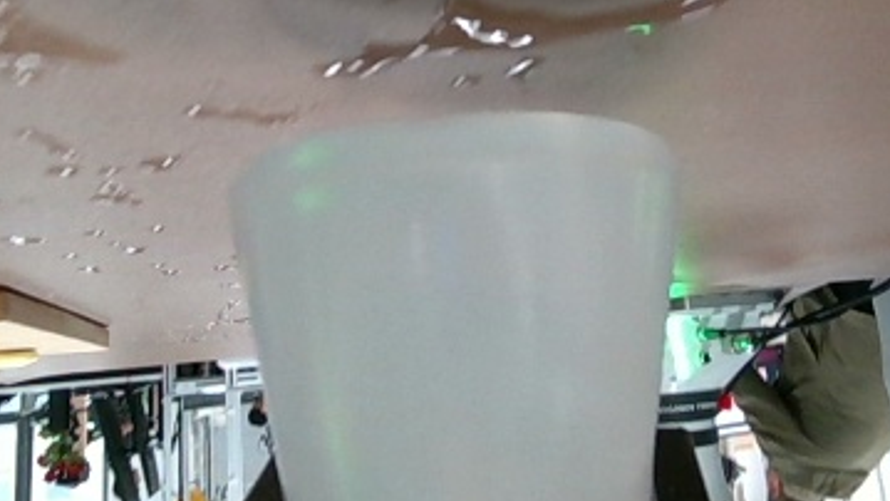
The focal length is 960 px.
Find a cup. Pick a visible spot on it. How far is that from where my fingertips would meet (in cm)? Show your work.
Where the fingertips would meet: pixel (488, 467), depth ≈ 16.4 cm
Cup: pixel (459, 276), depth ≈ 11.6 cm
Forward = object depth - fingertip depth = 11.6 - 16.4 = -4.8 cm
Right of the fingertips ≈ 0.0 cm
Down from the fingertips ≈ -4.1 cm
Distance = sqrt(forward^2 + right^2 + down^2) = sqrt((-4.8)^2 + 0.0^2 + (-4.1)^2) = 6.3 cm
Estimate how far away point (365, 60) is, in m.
0.193
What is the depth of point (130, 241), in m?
0.384
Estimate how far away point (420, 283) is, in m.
0.116
